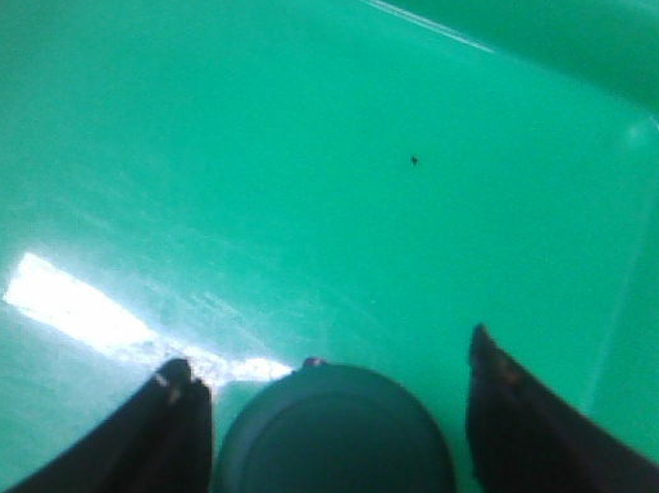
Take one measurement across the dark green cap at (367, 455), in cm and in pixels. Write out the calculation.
Physical size ≈ 3.8 cm
Opposite edges: (219, 455), (450, 455)
Apparent size = 450 - 219 = 231 px
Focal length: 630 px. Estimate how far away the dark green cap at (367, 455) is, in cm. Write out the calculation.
Depth = focal length * physical size / apparent size = 630 * 3.8 / 231 = 10.4 cm
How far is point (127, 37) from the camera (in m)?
0.208
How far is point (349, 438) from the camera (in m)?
0.103
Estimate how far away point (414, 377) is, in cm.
18.3
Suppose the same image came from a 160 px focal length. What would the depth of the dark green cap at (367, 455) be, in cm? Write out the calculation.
Depth = focal length * physical size / apparent size = 160 * 3.8 / 231 = 2.6 cm
